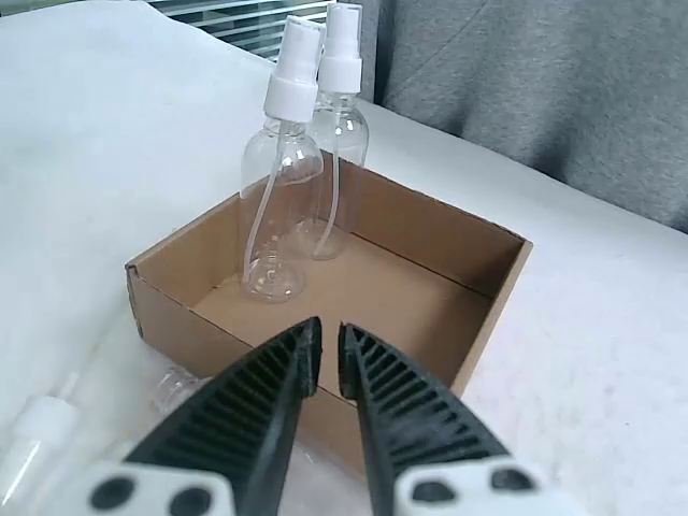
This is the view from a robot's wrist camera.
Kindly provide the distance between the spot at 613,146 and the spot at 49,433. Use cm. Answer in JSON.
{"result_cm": 44.6}
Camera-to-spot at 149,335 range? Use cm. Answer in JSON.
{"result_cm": 24.3}
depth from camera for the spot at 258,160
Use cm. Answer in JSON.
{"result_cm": 24.5}
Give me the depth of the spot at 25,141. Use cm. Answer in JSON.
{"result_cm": 38.1}
